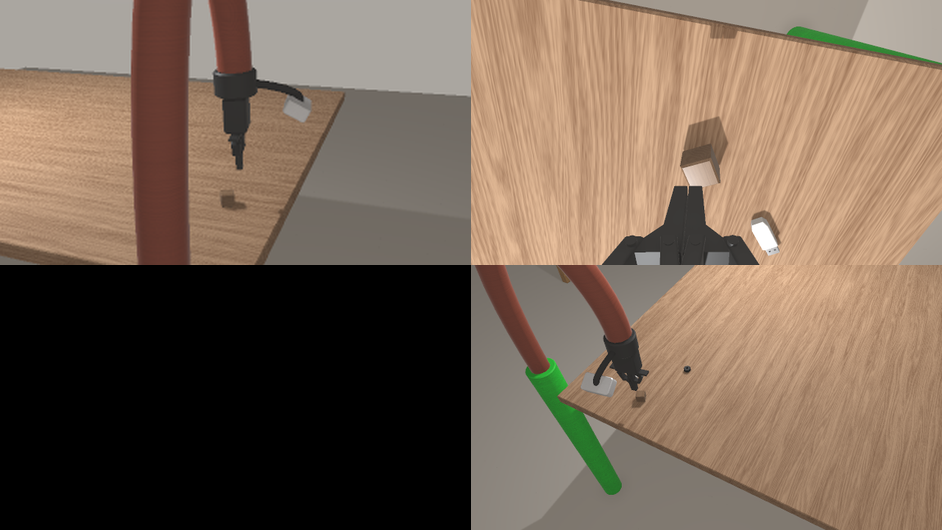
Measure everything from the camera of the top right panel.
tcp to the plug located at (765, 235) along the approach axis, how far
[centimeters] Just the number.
6
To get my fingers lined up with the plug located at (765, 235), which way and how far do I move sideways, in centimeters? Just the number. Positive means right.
6
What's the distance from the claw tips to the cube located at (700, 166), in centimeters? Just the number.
5
